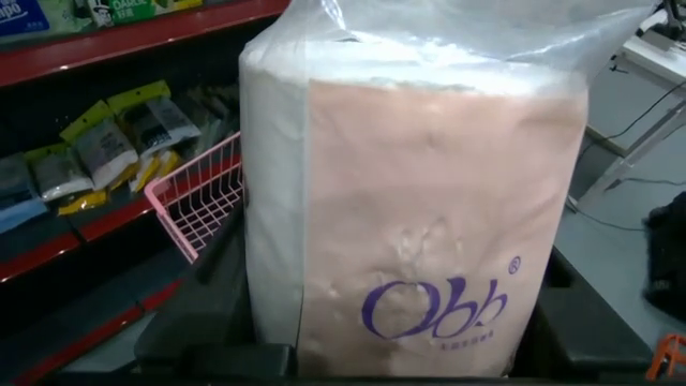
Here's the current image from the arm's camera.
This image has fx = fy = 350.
### What's the spatial distance between pixel (671, 144) and pixel (581, 214), in centimetres?
About 103.2 cm, straight-line.

### What's the spatial distance between pixel (164, 36) and pixel (54, 312), in centimetres?
About 96.9 cm, straight-line.

### What's the spatial distance between pixel (94, 342) and pixel (147, 157), in centimetres?
About 64.3 cm, straight-line.

### depth of pixel (94, 342)
Report lengths in centimetres.
I'd estimate 107.9 cm.

### Let me know the depth of pixel (54, 312). Report lengths in centimetres.
Maybe 108.4 cm.

